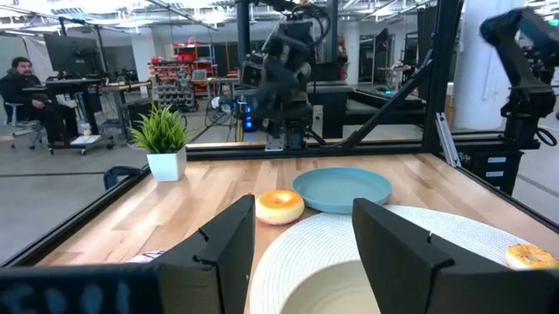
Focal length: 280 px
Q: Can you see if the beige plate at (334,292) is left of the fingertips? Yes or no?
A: no
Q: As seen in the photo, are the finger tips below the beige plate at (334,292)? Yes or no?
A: No.
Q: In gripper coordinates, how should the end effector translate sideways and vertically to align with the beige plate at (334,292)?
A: Aligning the claw with the beige plate at (334,292) in the gripper frame takes 43 mm to the right and 166 mm down.
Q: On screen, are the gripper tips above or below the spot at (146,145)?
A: The gripper tips appear below the spot at (146,145) in the image.
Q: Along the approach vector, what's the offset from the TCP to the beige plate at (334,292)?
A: 124 mm more.
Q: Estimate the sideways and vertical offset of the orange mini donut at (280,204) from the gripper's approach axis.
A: Move the gripper 13 mm to the left and 159 mm down.
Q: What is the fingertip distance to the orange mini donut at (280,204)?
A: 334 mm, roughly.
